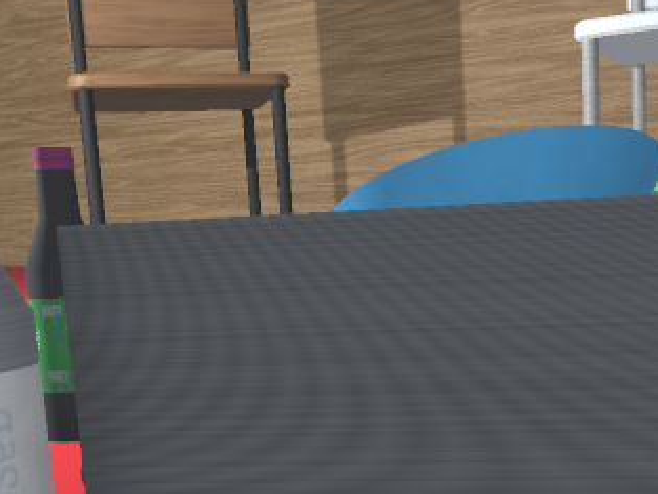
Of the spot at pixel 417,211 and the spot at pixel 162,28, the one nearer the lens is the spot at pixel 417,211.
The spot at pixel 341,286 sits 371 millimetres from the camera.
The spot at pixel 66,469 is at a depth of 649 millimetres.
